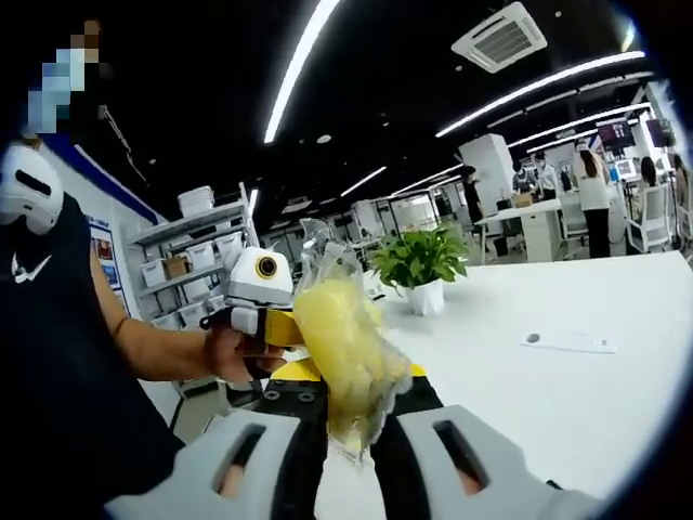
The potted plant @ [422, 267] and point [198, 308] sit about 2.20 metres from each other.
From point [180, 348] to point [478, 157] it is 5.81 metres.
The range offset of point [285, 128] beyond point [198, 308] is 0.82 metres.
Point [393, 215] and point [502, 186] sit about 2.80 metres from each other.
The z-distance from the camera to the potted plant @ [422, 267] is 0.72 metres.
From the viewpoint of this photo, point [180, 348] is 0.24 metres away.
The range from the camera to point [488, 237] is 3.98 metres.
